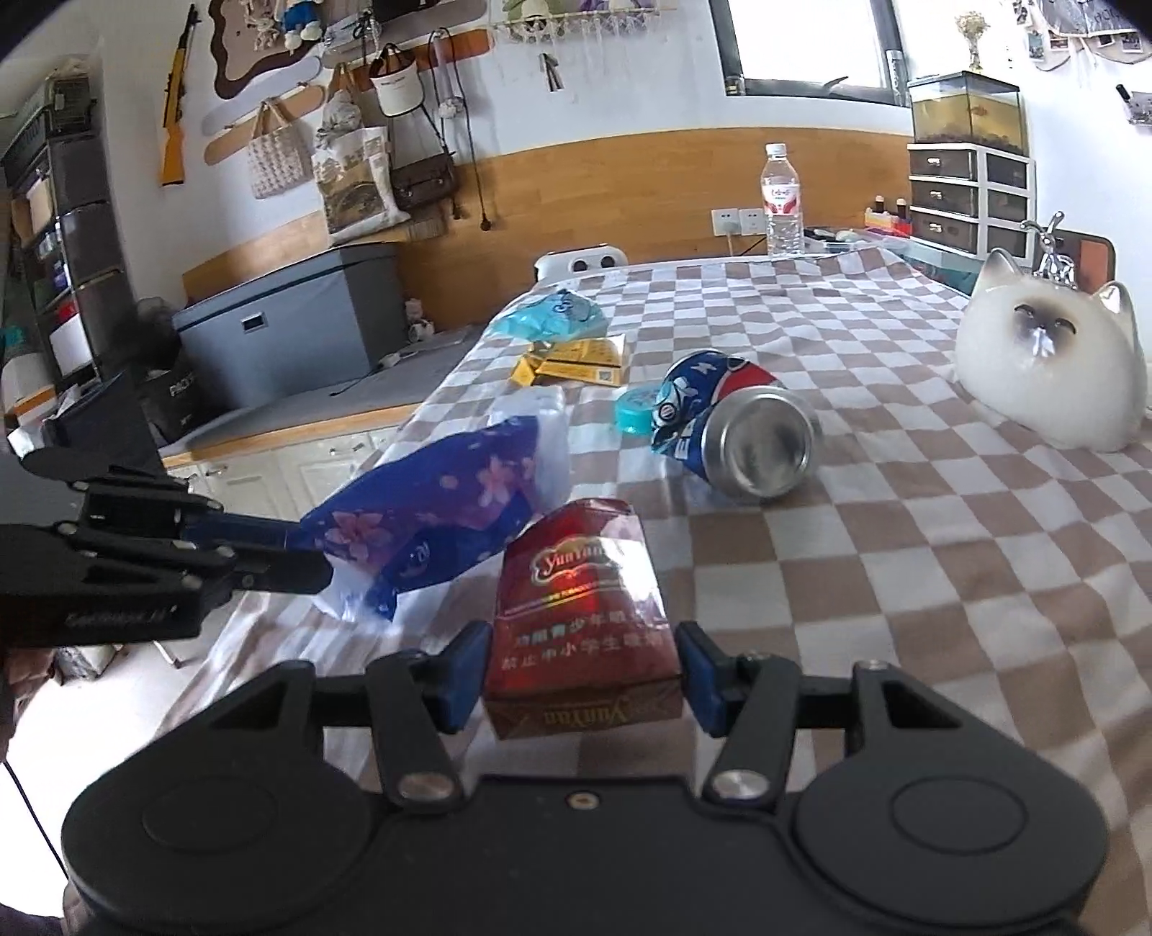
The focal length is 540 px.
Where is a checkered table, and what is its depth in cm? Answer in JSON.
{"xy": [936, 562], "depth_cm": 20.2}
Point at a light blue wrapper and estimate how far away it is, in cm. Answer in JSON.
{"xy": [555, 316], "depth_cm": 45.7}
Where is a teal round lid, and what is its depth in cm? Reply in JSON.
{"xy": [634, 411], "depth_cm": 34.5}
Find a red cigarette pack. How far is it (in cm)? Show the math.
Location: (582, 612)
Endpoints: (493, 630), (662, 602)
Size in the image = √((662 - 493)² + (630 - 602)²) = 171 px
Real size ≈ 4.4 cm
Distance from the camera = focal length · real size / size in the image = 540 · 4.4 / 171 = 13.9 cm
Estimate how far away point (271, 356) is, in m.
1.365
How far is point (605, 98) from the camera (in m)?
1.255
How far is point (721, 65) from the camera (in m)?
1.168
